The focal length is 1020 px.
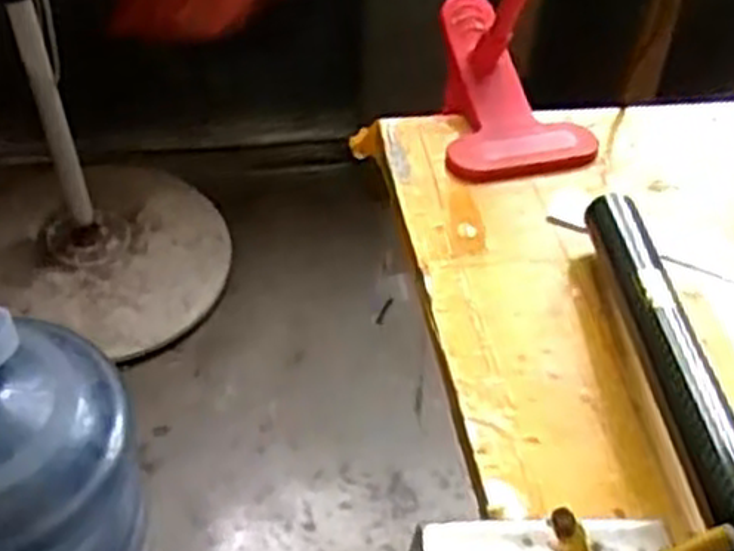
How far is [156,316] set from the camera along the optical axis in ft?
4.267

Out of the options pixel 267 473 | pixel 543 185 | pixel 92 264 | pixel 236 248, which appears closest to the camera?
pixel 543 185

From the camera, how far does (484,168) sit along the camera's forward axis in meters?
0.491

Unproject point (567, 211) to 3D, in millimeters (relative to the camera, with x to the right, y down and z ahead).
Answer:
(89, -30, 478)

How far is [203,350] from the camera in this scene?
4.321ft

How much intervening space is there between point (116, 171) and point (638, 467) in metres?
1.227

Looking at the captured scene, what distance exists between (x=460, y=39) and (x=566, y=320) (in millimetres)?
174

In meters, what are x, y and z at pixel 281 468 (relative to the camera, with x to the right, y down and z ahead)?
(-0.101, 0.223, 1.202)

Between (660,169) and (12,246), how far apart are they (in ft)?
3.708

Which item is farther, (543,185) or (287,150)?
(287,150)

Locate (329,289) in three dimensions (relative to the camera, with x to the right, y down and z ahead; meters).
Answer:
(-0.055, 0.019, 1.431)

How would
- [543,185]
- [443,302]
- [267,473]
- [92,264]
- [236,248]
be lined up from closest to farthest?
[443,302]
[543,185]
[267,473]
[92,264]
[236,248]

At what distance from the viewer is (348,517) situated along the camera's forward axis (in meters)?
1.183

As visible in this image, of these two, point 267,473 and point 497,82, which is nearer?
point 497,82

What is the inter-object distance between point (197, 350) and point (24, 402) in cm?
50.6

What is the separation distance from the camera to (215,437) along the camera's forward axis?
4.001 feet

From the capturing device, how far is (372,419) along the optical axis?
1.279 meters

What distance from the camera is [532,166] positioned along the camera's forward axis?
19.42 inches

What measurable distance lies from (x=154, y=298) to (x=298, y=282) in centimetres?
21.9

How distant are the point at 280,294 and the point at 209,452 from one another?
0.283 m

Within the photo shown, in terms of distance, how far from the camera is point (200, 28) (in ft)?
4.505

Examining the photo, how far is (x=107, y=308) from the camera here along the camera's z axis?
1.291 m

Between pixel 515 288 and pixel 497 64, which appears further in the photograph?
pixel 497 64
